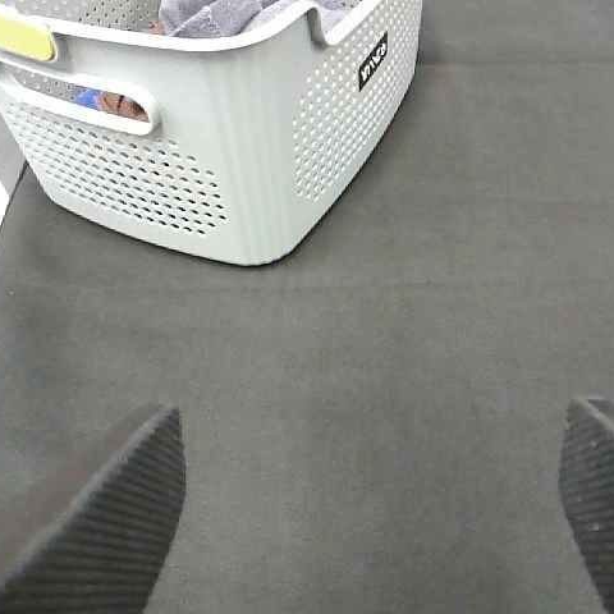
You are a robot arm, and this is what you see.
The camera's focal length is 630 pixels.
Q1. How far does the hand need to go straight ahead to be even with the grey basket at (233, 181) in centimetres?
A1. 30.6cm

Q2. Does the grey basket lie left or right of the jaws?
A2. left

